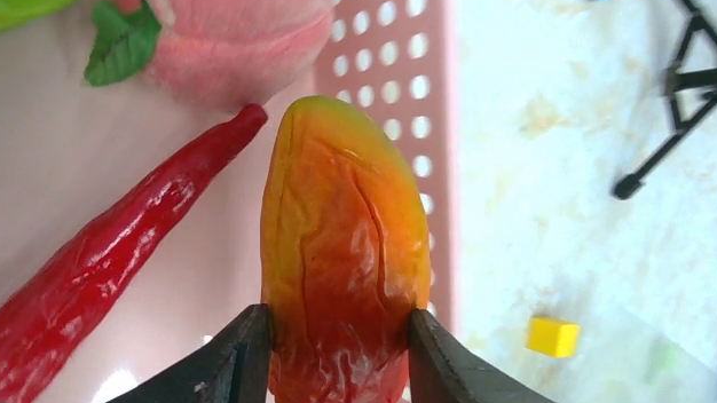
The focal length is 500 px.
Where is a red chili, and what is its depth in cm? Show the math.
Position in the image: (16, 352)
Edges: (73, 237), (126, 285)
Apparent size = √((126 − 73)² + (285 − 237)²) = 72 px
True size ≈ 2.5 cm
Depth = focal length × true size / apparent size = 500 × 2.5 / 72 = 17.4 cm
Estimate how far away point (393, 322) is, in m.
0.14
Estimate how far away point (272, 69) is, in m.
0.16
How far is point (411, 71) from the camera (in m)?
0.19
